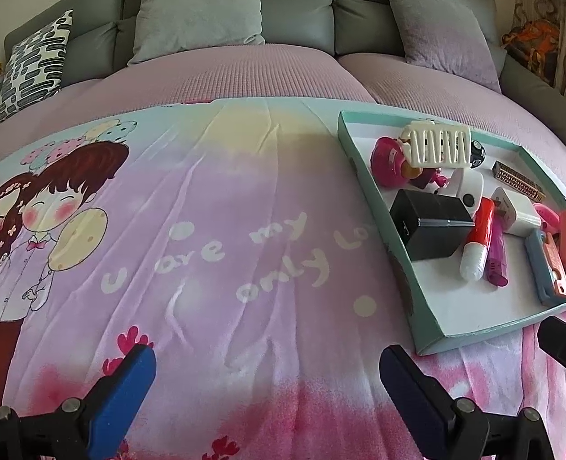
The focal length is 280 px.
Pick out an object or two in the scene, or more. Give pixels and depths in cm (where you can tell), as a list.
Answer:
- blanket (222, 253): 17.8 cm
- patterned pillow (34, 64)

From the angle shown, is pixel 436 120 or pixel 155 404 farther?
pixel 436 120

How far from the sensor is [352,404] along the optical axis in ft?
0.37

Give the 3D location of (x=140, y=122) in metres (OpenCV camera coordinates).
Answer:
(-0.183, -0.149, 0.312)

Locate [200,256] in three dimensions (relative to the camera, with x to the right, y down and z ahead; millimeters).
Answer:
(-54, 17, 176)

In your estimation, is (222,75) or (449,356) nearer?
(449,356)

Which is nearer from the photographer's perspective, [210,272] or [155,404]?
[155,404]

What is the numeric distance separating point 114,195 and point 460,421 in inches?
10.79

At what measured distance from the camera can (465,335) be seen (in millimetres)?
111

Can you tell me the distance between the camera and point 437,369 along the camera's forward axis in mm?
124

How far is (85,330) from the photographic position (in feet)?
0.43

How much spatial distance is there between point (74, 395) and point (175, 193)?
0.555ft

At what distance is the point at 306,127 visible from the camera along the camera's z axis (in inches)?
11.30

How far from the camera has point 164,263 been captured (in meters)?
0.17

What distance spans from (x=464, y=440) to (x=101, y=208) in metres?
0.27

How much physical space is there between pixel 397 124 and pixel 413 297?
20.9 centimetres

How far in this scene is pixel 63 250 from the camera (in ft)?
0.58

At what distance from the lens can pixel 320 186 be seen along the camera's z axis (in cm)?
22.3
